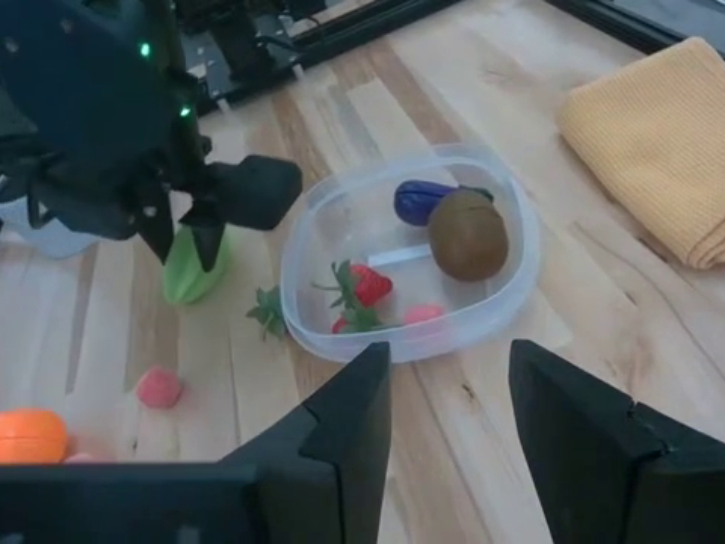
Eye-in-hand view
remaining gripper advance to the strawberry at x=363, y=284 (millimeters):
219
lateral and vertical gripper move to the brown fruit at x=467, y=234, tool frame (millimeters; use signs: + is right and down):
[28, 29]
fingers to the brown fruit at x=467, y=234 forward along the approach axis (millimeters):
204
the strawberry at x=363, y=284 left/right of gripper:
left
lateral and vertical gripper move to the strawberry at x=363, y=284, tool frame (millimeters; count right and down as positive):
[-40, 69]
